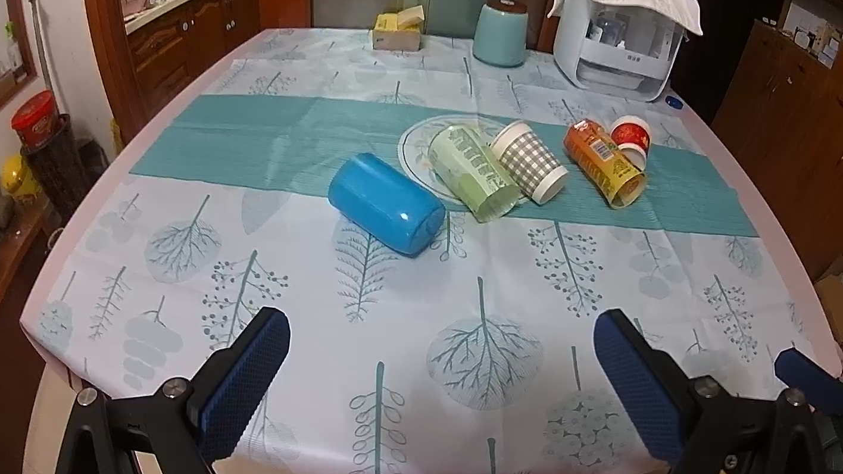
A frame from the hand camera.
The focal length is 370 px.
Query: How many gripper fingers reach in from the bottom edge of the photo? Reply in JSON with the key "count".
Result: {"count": 2}
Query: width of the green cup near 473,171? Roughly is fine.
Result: About 0.08 m
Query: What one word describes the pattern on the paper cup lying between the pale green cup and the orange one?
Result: Checkered
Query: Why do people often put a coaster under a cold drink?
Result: To protect the table from moisture.
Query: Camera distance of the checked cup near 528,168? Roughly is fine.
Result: About 0.51 m
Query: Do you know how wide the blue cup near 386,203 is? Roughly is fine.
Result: About 0.08 m
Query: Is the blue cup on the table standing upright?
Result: No, it's lying on its side.
